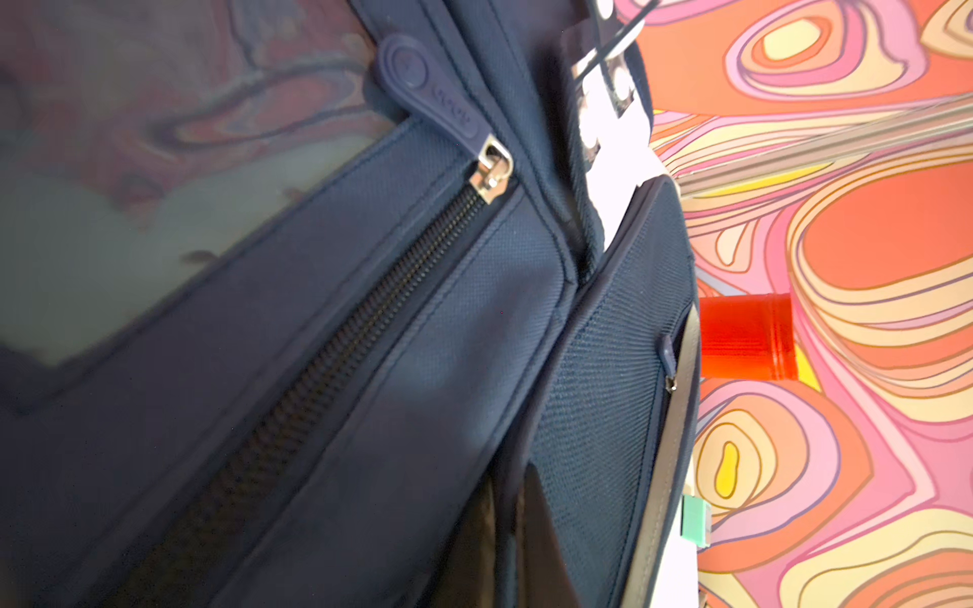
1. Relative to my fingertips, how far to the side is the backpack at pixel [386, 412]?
left 2.2 cm
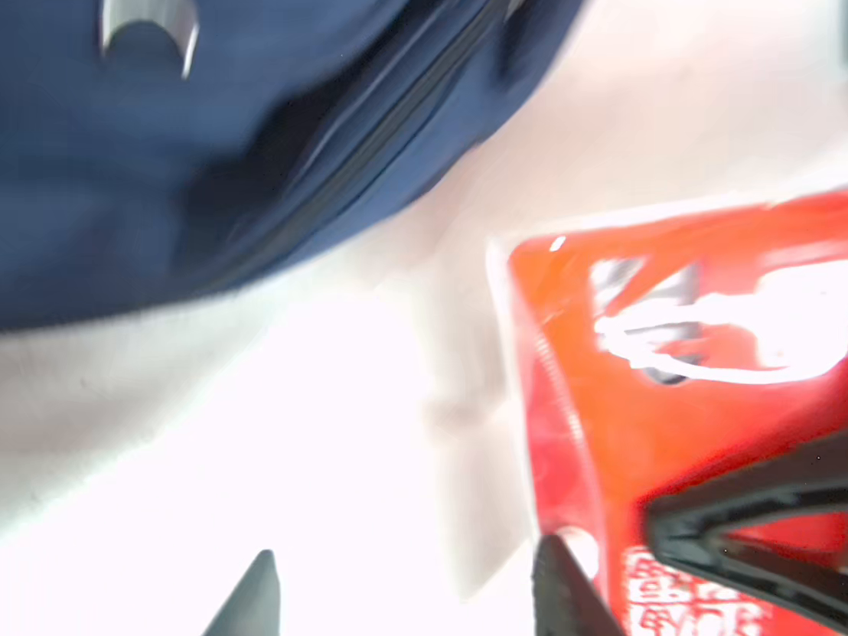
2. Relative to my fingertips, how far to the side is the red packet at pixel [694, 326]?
right 7.6 cm
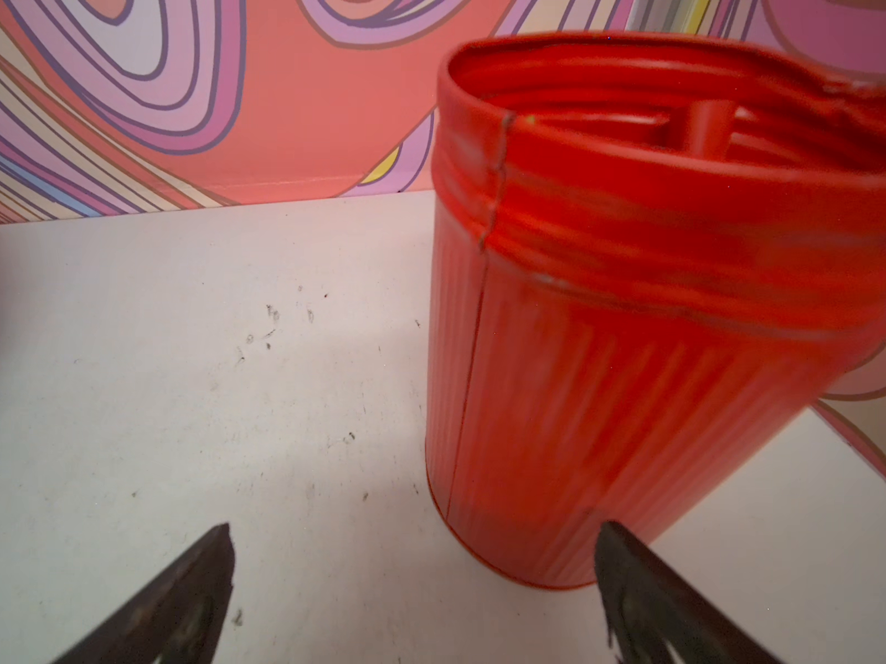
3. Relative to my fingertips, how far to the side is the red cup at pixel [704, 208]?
right 4.0 cm
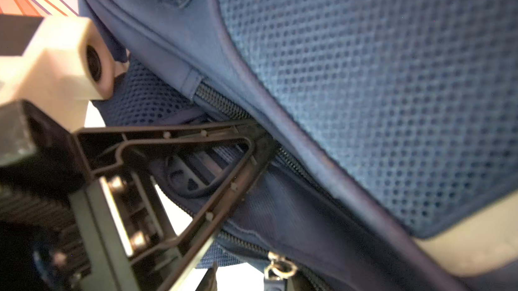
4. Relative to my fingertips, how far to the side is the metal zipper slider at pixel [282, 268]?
right 1.1 cm
